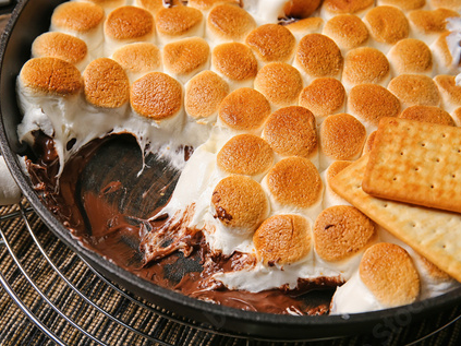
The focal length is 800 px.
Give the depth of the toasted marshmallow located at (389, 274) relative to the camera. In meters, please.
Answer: 0.294 meters.
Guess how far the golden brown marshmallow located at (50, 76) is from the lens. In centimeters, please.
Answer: 33.7 centimeters.
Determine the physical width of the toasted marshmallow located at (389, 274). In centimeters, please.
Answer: 2.5 centimeters.
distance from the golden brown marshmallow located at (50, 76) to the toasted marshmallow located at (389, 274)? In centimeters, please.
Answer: 15.9 centimeters.
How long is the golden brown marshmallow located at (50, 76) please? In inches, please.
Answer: 1.0 inches.
